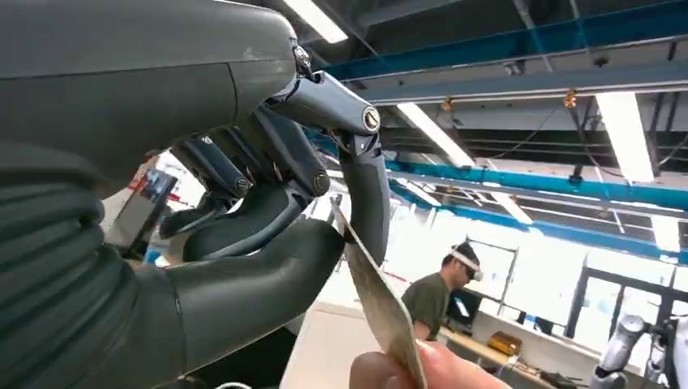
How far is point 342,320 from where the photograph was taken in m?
0.567

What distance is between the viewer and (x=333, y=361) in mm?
563

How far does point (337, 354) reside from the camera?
1.861 feet

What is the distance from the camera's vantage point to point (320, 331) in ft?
1.791

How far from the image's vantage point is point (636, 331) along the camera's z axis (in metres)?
1.344
